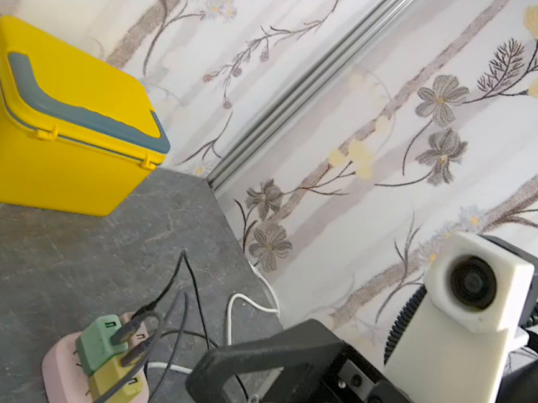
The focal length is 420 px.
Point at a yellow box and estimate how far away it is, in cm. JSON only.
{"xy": [54, 131], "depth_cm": 46.3}
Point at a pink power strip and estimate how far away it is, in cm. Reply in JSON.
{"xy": [66, 385], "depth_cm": 41.8}
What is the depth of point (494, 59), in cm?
81.3
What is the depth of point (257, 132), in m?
1.021
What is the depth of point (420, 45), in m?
0.884
